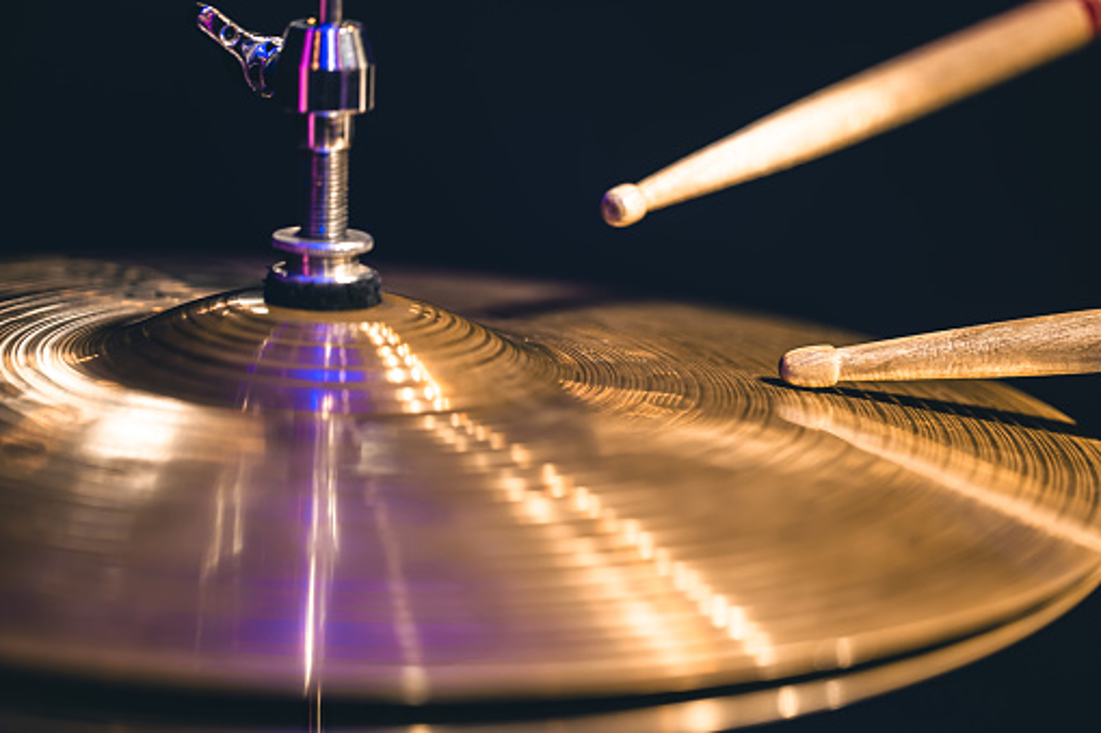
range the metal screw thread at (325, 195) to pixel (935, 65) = 6.5 inches
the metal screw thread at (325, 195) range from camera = 23.4 inches
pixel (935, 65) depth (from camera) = 21.7 inches
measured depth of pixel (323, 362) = 21.8 inches
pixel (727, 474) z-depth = 20.8 inches
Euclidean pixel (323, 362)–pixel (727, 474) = 4.2 inches
